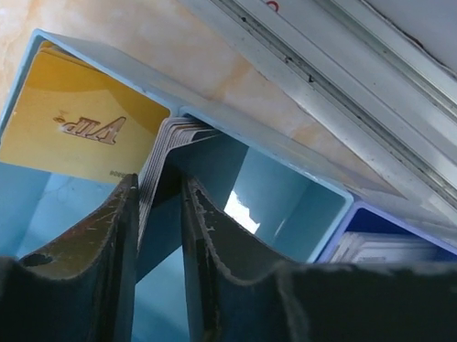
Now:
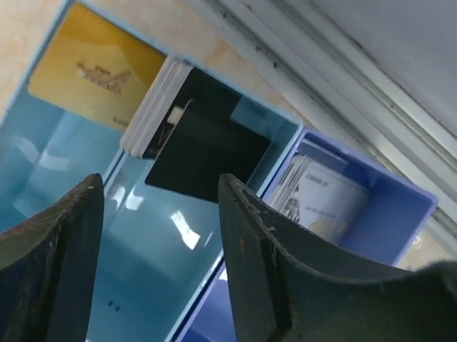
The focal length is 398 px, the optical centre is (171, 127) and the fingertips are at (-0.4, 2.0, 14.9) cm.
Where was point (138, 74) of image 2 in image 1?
[135, 118]
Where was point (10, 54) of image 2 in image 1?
out of view
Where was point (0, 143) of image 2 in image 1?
out of view
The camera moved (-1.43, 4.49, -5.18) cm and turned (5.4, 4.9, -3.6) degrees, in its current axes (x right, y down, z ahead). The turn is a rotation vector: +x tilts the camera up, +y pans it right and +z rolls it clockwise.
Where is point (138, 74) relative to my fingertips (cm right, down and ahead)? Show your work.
Same point in image 1: (135, 118)
Lens distortion: small
With the camera's turn undone = (135, 118) rotated by (-5.4, -4.9, 3.6) degrees = (100, 152)
Disparity in y = 152 - 74 = 78 px
Pixels from centre = 152 - 127 = 25 px
Depth = (focal length * move down - pixels from centre * move ahead) / disparity = (398 * 4.49 - 25 * (-5.18)) / 78 = (1787.02 - (-129.5)) / 78 = 1916.52 / 78 = 24.6 cm
Right of the camera = (x - centre x) * depth / focal length = (138 - 171) * 24.6 / 398 = -2.0 cm
Down from the camera = (y - centre y) * depth / focal length = (74 - 127) * 24.6 / 398 = -3.3 cm
Offset = (right, down, depth) - fingertips = (-2.0, -3.3, 24.6) - (-0.4, 2.0, 14.9) = (-1.6, -5.3, 9.7) cm
Would closing now pinch that exact spot? no
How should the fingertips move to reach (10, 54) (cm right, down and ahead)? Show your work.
Same point in image 1: out of view, so can't triangulate
Estimated depth ~ 30.6 cm
Right of the camera = (x - centre x) * depth / focal length = (10 - 171) * 30.6 / 398 = -12.4 cm
Down from the camera = (y - centre y) * depth / focal length = (54 - 127) * 30.6 / 398 = -5.6 cm
Offset = (right, down, depth) - fingertips = (-12.4, -5.6, 30.6) - (-0.4, 2.0, 14.9) = (-12.0, -7.6, 15.7) cm
Would closing now pinch that exact spot? no
